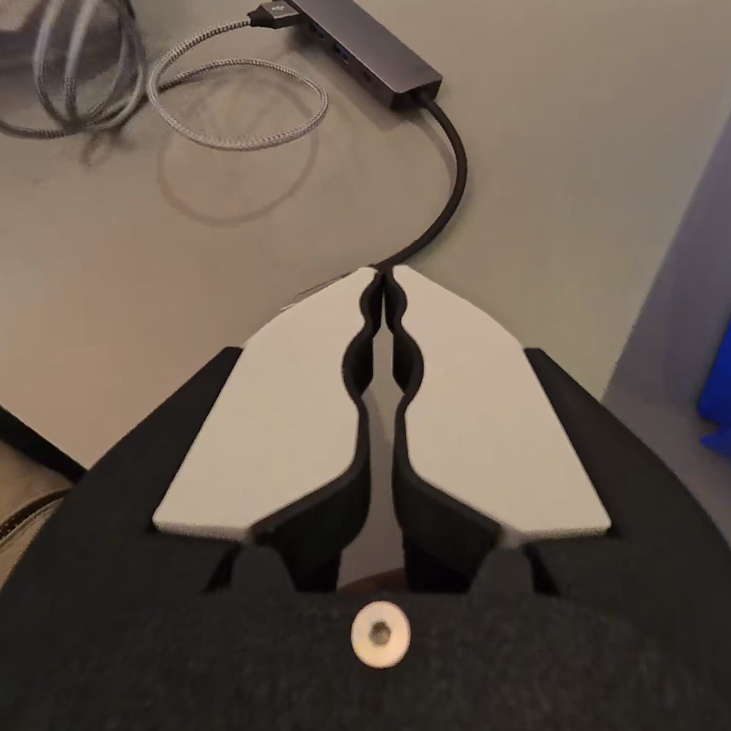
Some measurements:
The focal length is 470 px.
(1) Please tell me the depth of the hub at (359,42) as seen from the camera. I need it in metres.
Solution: 0.211 m
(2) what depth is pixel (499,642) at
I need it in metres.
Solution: 0.052 m
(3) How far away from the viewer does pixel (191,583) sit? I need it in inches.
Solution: 2.4 in
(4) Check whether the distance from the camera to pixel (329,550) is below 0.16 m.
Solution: yes
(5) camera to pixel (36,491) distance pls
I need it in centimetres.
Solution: 29.7 cm
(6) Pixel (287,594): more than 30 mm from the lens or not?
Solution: yes
